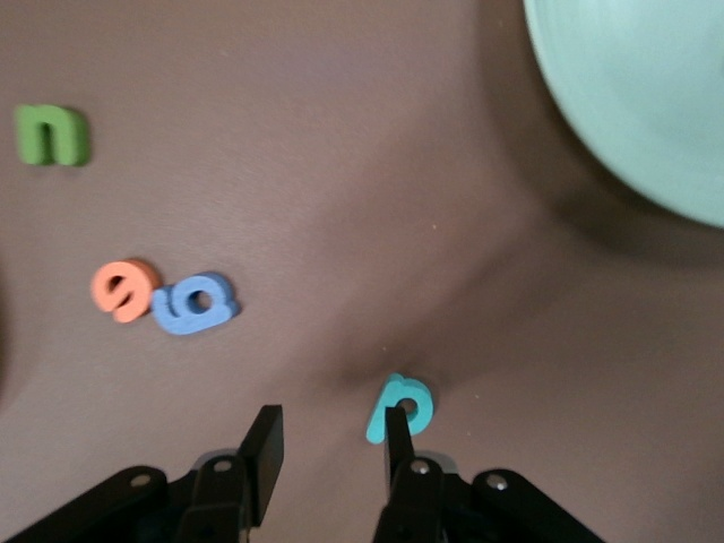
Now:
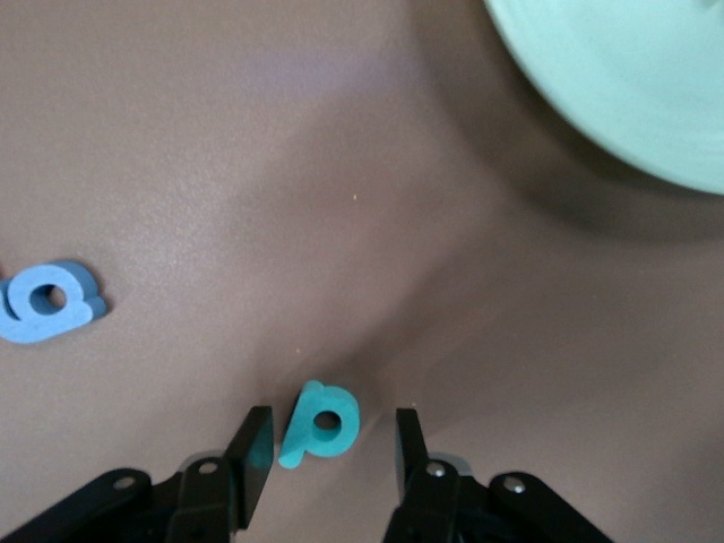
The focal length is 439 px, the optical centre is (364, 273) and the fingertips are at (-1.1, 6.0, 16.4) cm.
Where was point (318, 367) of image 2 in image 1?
[400, 362]
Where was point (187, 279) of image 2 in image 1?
[295, 287]
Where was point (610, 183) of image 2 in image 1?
[627, 208]
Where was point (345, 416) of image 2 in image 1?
[421, 403]
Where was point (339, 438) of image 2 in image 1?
[416, 420]
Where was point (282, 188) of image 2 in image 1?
[364, 209]
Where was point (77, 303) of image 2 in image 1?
[219, 306]
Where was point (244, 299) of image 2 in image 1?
[337, 303]
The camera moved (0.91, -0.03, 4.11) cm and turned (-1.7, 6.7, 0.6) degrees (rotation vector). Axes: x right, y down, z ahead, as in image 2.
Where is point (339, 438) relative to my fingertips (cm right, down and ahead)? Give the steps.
Same point in image 1: (416, 420)
Lens distortion: small
Without the rotation = (416, 420) rotated by (1.7, -6.7, -0.6) degrees = (366, 404)
Parallax in y = 404 - 438 = -34 px
Pixels from centre = 404 - 273 = 131 px
Depth = (focal length * move down - pixels from centre * move ahead) / parallax = (439 * (-0.03) - 131 * 4.11) / (-34) = (-13.17 - 538.41) / (-34) = -551.58 / (-34) = 16.2 cm
Right of the camera = (x - centre x) * depth / focal length = (339 - 364) * 16.2 / 439 = -0.9 cm
Down from the camera = (y - centre y) * depth / focal length = (438 - 273) * 16.2 / 439 = 6.1 cm
Offset = (right, down, depth) - fingertips = (-0.9, 6.1, 16.2) - (-1.1, 6.0, 16.4) = (0.2, 0.1, -0.2) cm
Between the fingers? yes
